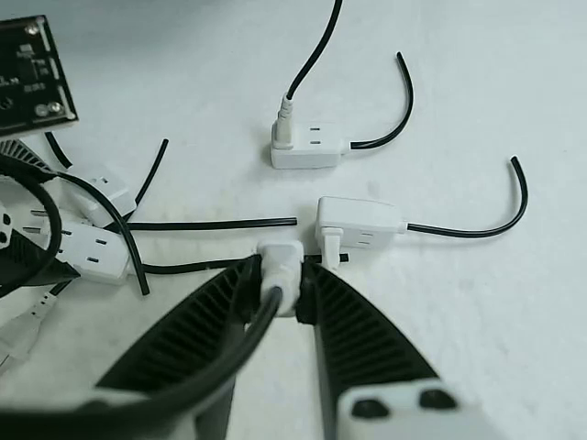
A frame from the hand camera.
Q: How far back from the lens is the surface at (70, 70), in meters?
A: 0.370 m
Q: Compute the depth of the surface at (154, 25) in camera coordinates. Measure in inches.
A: 15.7 in
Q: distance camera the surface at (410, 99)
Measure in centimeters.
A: 33.4 cm
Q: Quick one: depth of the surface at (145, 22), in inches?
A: 15.8 in
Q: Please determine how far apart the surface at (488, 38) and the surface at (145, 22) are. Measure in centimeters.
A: 32.1 cm
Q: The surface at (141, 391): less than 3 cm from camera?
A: no
